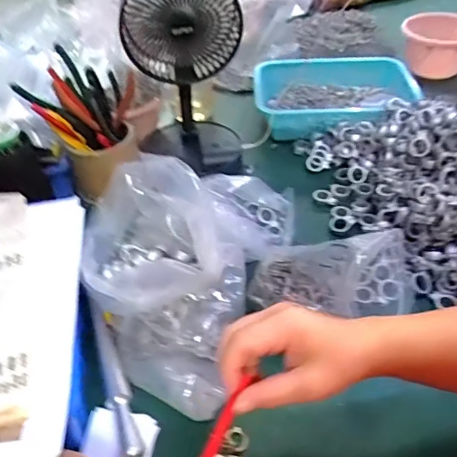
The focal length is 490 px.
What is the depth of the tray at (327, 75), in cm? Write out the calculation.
Opposite edges: (254, 103), (422, 93)
True size: about 26.1 cm
Apparent size = sqrt((422 - 254)^2 + (103 - 93)^2) = 168 px
Depth = focal length * true size / apparent size = 490 * 26.1 / 168 = 76.1 cm
